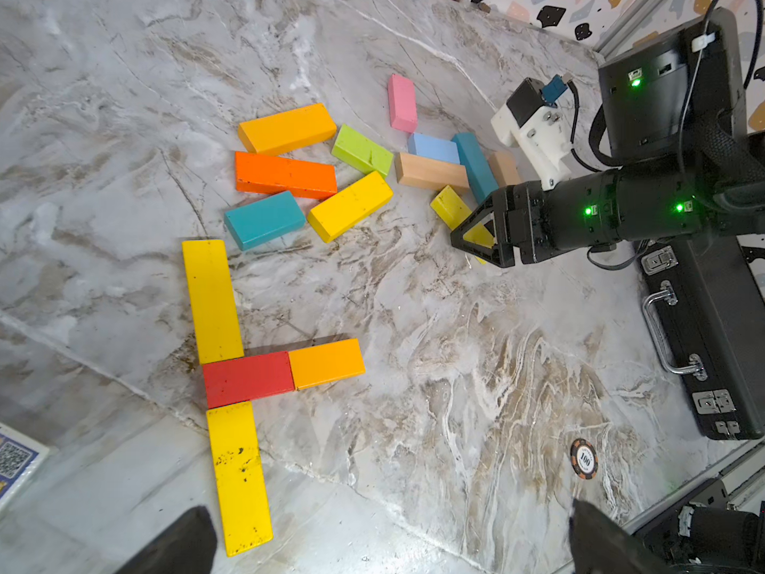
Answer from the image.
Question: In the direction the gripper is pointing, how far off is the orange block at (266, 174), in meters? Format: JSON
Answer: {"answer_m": 0.273}

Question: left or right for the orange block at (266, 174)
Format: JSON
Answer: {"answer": "left"}

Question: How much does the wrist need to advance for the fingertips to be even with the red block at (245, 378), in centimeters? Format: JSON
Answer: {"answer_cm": 15.5}

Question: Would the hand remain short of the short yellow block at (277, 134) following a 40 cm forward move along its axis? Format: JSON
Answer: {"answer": false}

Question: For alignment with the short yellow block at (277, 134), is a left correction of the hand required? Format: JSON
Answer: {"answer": true}

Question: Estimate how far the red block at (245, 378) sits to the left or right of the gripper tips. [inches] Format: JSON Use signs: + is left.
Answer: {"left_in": 4.2}

